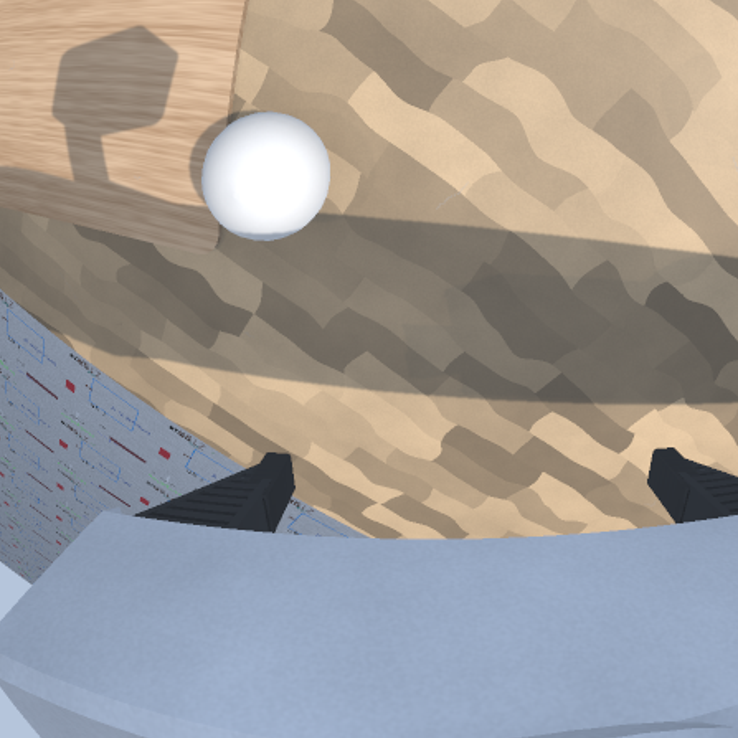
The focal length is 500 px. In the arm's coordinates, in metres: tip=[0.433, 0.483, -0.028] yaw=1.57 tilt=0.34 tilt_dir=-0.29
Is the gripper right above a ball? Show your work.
Ball: pixel (266, 175)
Where the gripper would land: (482, 345)
Error right in the picture ≈ -0.059 m
Error up in the picture ≈ 0.076 m
Picture right, in the arm's axes = (cos(yaw), sin(yaw)) = (cos(1.57), sin(1.57)) = (0.001, 1.000)
Picture up, in the arm's axes = (-sin(yaw), cos(yaw)) = (-1.000, 0.001)
Move = error right × picture right + error up × picture up = -0.059 × (0.001, 1.000) + 0.076 × (-1.000, 0.001) = (-0.076, -0.059) m
Goal = tip + move = (0.433, 0.483) + (-0.076, -0.059) = (0.357, 0.424) m
Distance to move = √((-0.076)² + (-0.059)²) = 0.096 m
Lined up (within 0.02 m)? 0.096 ≥ 0.02, so no
